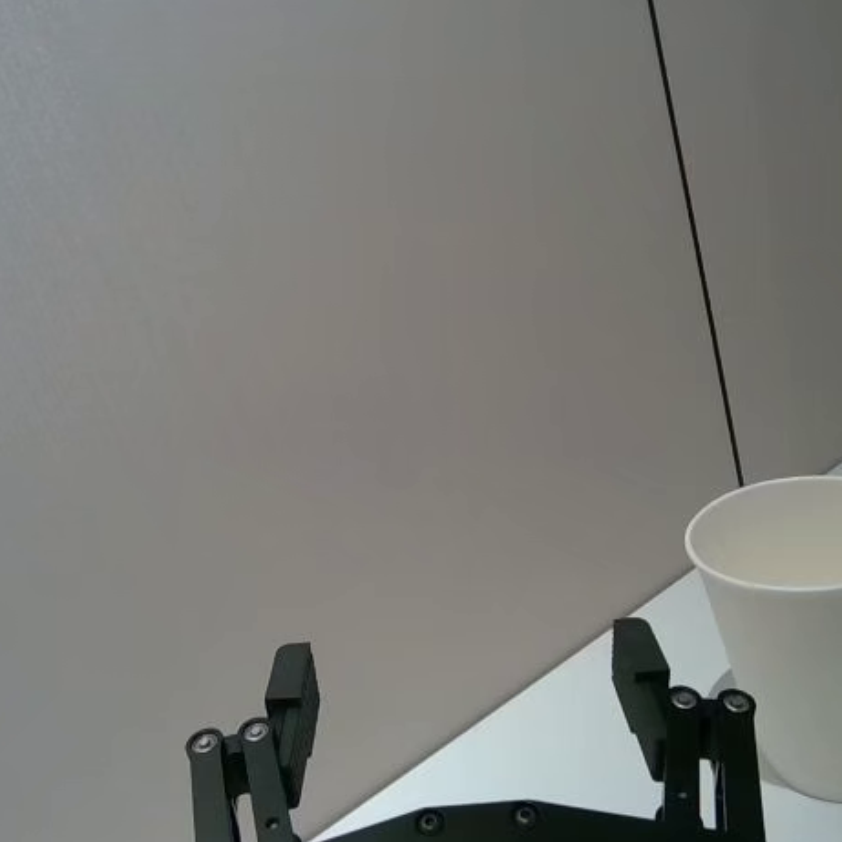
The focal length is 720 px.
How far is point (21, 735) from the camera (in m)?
0.283
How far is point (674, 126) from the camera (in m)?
0.425
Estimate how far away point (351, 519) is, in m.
0.346
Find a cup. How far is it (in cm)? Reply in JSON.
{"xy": [811, 563], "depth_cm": 31.2}
